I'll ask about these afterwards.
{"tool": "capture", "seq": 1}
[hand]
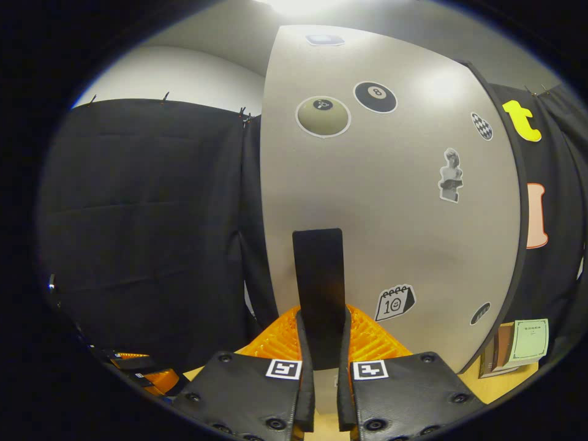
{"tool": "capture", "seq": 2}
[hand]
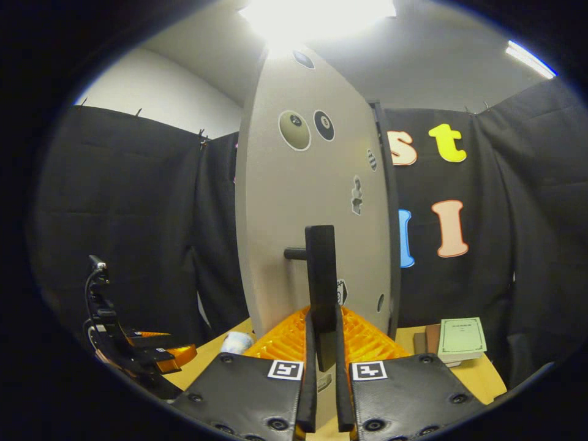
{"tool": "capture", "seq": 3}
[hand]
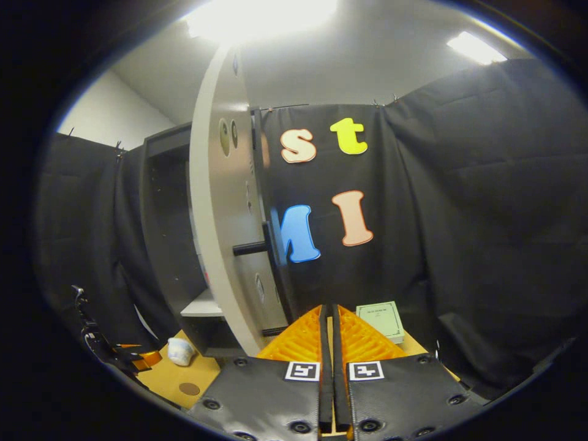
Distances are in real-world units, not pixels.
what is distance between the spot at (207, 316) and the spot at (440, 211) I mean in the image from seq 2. 153.8 cm
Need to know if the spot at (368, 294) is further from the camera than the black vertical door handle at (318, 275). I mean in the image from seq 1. Yes
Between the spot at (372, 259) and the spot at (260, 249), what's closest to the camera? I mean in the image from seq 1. The spot at (372, 259)
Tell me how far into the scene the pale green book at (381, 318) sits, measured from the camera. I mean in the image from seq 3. 55.0 cm
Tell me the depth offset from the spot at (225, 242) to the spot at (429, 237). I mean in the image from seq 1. -93.3 cm
